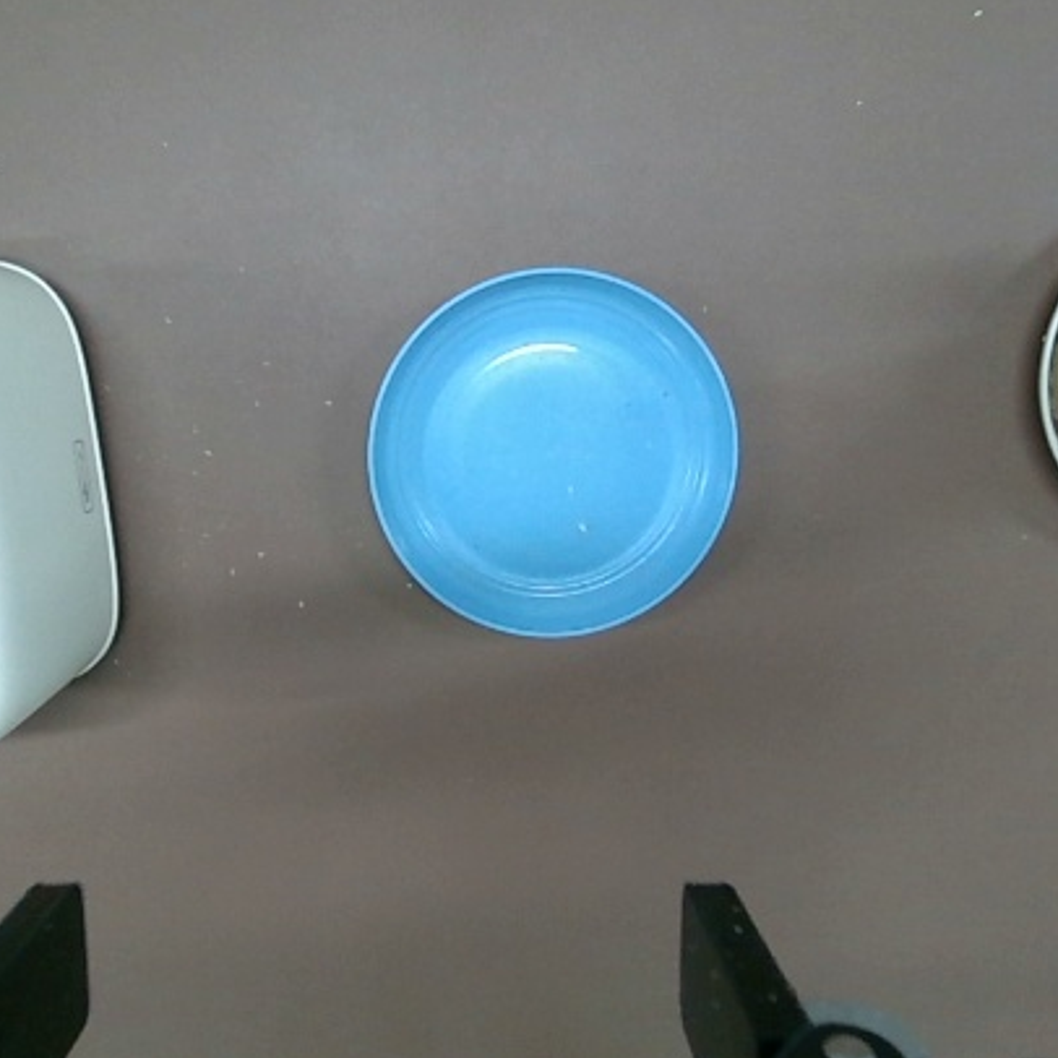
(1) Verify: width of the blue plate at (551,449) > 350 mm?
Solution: no
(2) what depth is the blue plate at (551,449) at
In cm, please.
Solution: 55.8 cm from the camera.
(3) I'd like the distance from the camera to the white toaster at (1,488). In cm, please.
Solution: Around 42.5 cm.
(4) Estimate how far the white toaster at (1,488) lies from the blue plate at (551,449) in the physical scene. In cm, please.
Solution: It comes to 28.0 cm.
